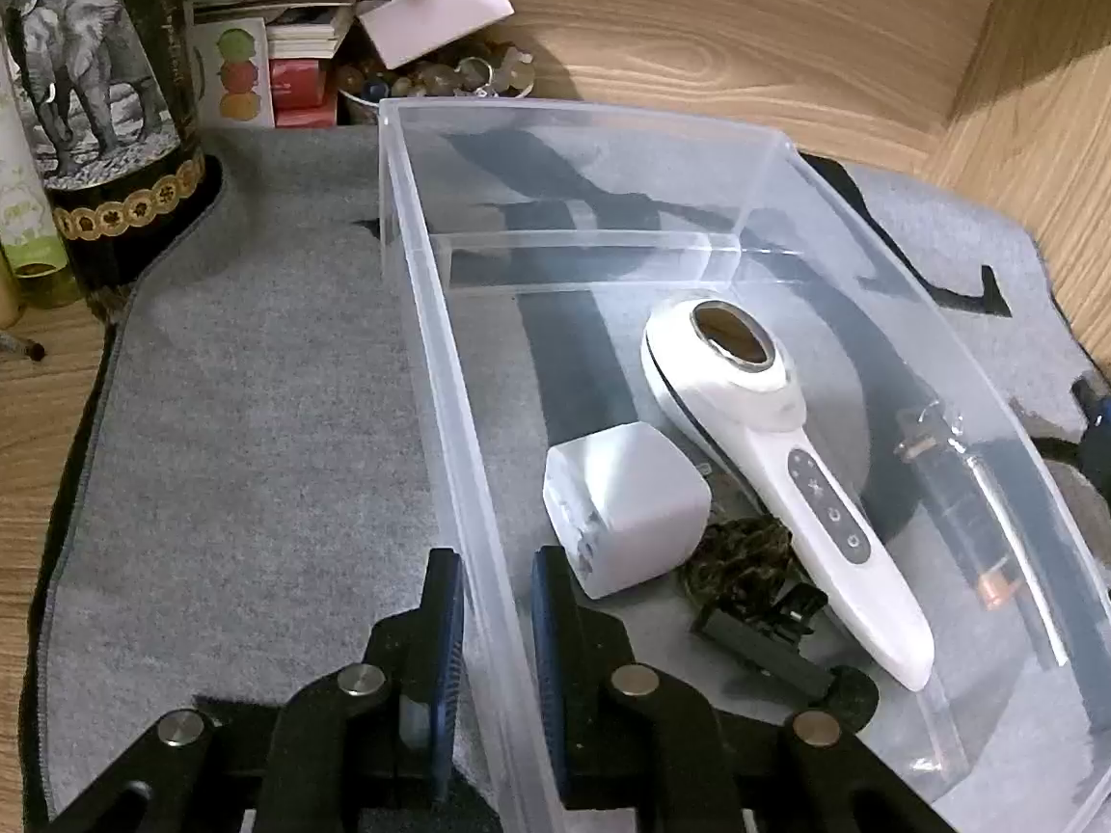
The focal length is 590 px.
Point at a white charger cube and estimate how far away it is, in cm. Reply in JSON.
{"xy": [625, 500], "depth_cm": 13.7}
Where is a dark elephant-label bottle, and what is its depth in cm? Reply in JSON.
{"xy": [94, 109], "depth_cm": 14.2}
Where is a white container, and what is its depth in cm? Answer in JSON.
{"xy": [539, 230], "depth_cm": 22.6}
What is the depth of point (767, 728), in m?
0.07
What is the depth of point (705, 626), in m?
0.14
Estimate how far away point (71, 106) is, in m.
0.14
